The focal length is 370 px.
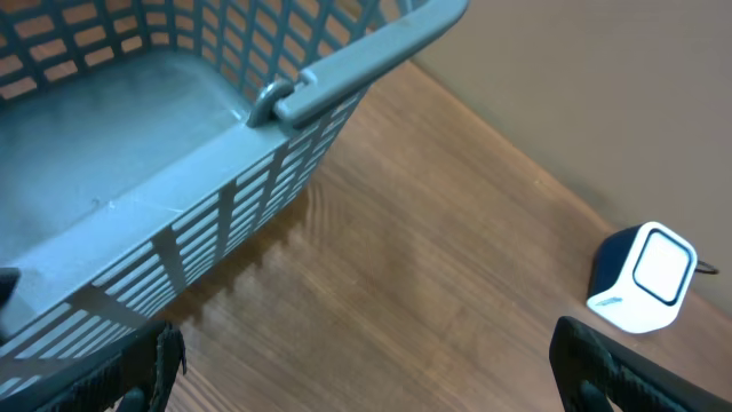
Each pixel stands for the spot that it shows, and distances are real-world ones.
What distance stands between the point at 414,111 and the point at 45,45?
420 millimetres

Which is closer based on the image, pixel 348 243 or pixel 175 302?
pixel 175 302

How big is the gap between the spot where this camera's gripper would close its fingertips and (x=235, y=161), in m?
0.07

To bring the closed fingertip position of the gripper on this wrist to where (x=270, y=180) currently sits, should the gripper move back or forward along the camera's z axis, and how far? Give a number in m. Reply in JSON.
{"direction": "forward", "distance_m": 0.134}

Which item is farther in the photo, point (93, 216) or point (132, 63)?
point (132, 63)

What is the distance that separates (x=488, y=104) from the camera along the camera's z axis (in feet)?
1.91

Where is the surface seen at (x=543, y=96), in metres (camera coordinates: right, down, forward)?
(0.253, -0.158, 0.527)

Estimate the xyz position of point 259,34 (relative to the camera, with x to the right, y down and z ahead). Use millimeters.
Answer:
(-102, -164, 351)

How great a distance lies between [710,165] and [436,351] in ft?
1.40

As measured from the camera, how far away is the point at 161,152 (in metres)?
0.37

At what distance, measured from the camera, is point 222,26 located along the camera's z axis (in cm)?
36.7

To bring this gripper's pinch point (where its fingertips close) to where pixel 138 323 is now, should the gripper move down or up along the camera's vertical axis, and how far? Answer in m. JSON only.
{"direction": "down", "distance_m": 0.052}

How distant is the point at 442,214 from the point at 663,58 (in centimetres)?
30.9

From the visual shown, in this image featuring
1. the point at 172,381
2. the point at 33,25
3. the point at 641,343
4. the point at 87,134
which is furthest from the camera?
the point at 641,343

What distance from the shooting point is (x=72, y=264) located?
0.307 feet

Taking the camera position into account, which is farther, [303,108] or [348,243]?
[348,243]

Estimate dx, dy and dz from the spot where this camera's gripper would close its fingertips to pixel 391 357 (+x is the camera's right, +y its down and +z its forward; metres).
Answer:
(0.027, 0.123, 0.289)

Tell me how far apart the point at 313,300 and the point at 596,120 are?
1.470ft

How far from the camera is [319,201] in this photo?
43.4 cm

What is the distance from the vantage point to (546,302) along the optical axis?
47.9 cm

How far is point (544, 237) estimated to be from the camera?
0.53m

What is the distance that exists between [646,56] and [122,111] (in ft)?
1.91

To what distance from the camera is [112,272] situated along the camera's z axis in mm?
152

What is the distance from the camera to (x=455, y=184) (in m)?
0.51

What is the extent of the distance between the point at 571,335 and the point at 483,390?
368 millimetres

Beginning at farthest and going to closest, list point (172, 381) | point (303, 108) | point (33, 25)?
point (33, 25)
point (303, 108)
point (172, 381)

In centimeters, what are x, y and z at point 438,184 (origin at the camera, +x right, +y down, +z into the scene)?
(9.8, -3.0, 50.4)
